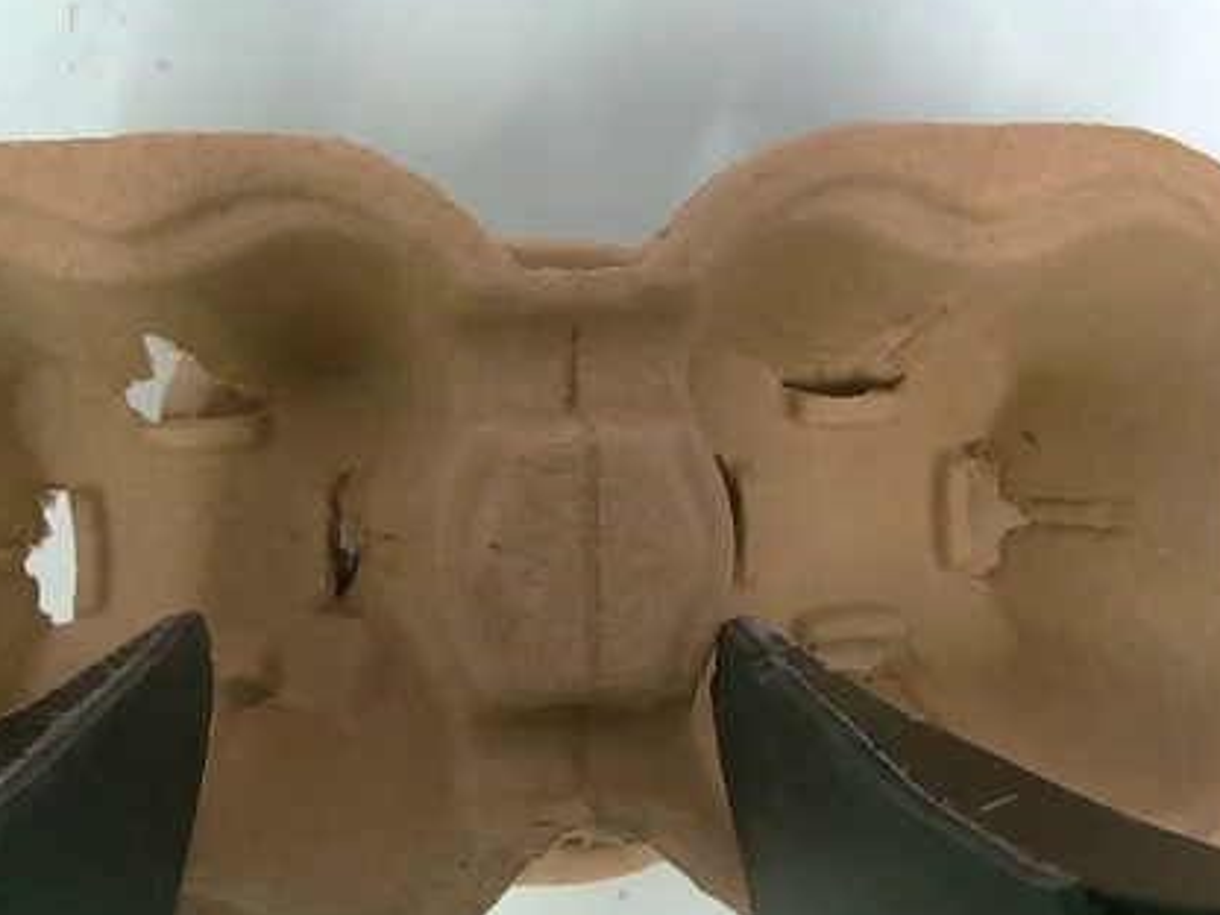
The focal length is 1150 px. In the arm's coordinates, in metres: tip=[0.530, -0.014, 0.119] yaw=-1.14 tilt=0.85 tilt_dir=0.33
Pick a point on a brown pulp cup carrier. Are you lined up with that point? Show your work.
Brown pulp cup carrier: pixel (998, 412)
Going straight down, the gripper lands at: (458, 639)
Gap right in the image ≈ 0.089 m
Gap up in the image ≈ 0.031 m
Image right, in the arm's axes = (cos(yaw), sin(yaw)) = (cos(-1.14), sin(-1.14)) = (0.418, -0.909)
Image up, in the arm's axes = (-sin(yaw), cos(yaw)) = (0.909, 0.418)
Move = gap right × image right + gap up × image up = 0.089 × (0.418, -0.909) + 0.031 × (0.909, 0.418) = (0.065, -0.068) m
Goal = tip + move = (0.530, -0.014) + (0.065, -0.068) = (0.595, -0.082) m
Length of the move = √(0.065² + (-0.068)²) = 0.094 m
Lined up (within 0.02 m)? 0.094 ≥ 0.02, so no
